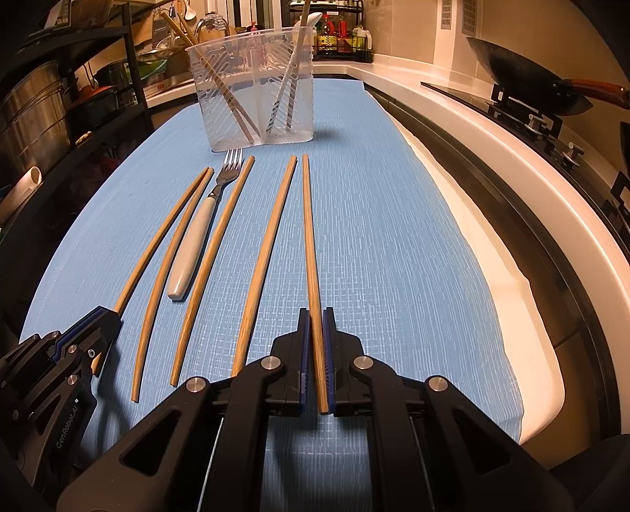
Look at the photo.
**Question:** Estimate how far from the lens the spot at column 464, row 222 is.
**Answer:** 7.2 in

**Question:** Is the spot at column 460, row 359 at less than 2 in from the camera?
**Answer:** nope

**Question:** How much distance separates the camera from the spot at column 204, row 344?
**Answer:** 4.8 in

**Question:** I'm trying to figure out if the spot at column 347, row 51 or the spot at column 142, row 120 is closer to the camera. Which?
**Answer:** the spot at column 142, row 120

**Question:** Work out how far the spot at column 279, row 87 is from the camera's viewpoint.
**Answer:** 9.2 in

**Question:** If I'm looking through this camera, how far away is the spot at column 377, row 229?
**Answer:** 6.9 in

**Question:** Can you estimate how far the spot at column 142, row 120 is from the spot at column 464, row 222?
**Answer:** 42.9 in

